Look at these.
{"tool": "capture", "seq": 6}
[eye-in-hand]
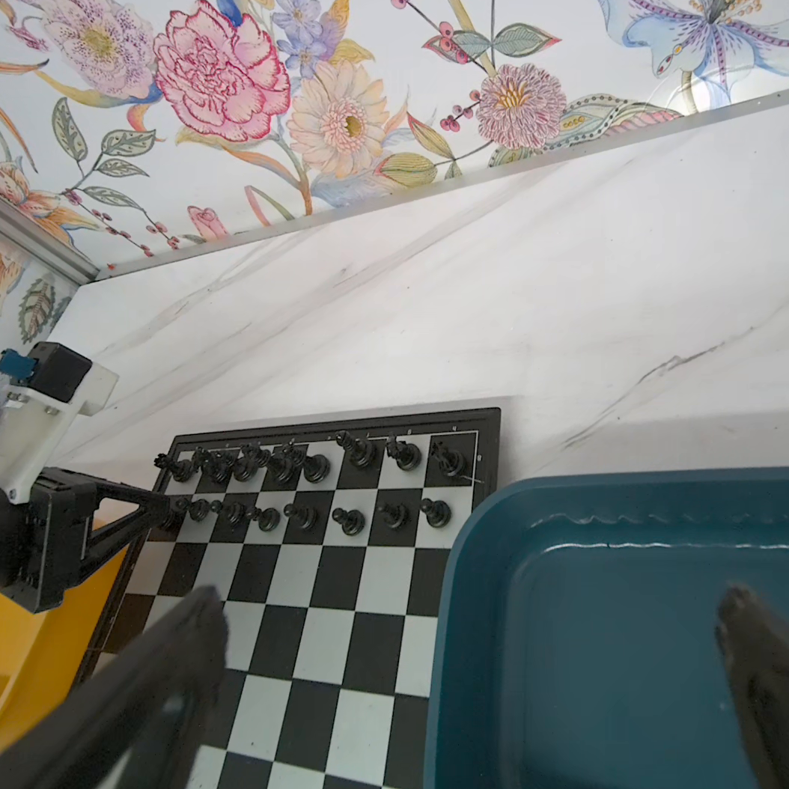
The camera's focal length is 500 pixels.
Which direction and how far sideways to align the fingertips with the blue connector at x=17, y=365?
Left by 27.6 centimetres

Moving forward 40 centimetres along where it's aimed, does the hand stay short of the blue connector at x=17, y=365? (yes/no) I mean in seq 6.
No

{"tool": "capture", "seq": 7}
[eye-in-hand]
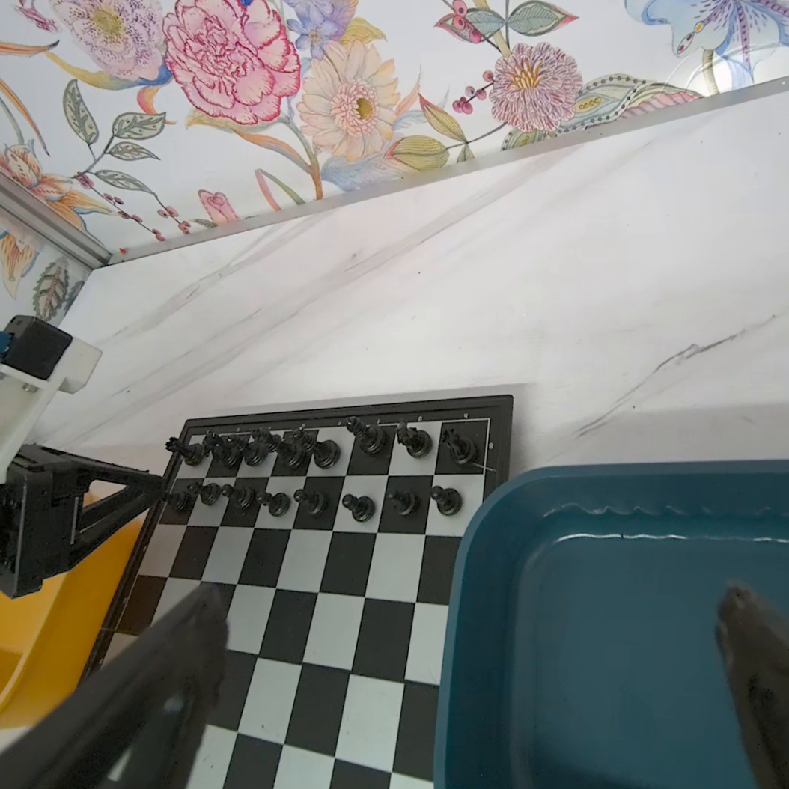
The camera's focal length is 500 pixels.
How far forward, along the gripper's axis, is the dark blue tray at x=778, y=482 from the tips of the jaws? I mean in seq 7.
10.5 centimetres

